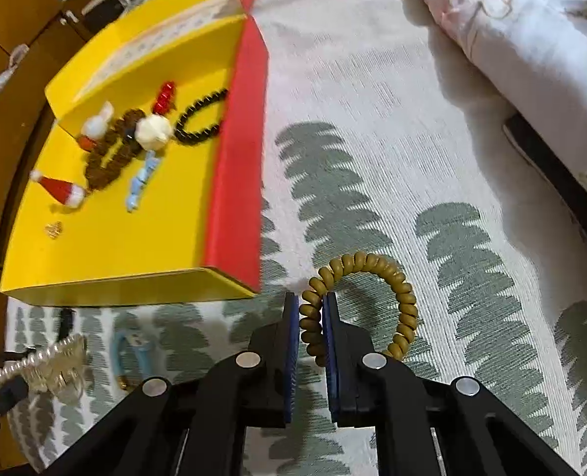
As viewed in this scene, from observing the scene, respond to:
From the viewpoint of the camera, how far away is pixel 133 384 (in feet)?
0.672

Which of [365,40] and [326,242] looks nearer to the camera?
[326,242]

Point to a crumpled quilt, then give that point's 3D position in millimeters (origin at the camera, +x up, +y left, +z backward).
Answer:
(536, 34), at (144, -170, -125)

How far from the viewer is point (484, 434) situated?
47mm

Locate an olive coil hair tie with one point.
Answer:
[364, 299]

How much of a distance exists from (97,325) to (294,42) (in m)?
0.349

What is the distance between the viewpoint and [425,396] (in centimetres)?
6.4

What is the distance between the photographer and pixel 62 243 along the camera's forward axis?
0.285 metres

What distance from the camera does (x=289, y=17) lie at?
294 millimetres

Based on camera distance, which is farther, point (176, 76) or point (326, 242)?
point (176, 76)

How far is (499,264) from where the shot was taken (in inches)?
6.20

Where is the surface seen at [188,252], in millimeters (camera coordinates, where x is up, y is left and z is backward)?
(-11, 75, -209)

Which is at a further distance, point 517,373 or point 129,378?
point 129,378

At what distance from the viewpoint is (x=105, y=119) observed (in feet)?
1.027

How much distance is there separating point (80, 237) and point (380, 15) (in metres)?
0.404

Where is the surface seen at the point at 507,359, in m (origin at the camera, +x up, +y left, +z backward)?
(-0.073, -0.123, -0.135)

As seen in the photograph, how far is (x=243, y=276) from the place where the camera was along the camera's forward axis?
0.163m

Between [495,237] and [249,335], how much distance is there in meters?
0.168

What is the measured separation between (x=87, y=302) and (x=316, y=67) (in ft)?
0.981
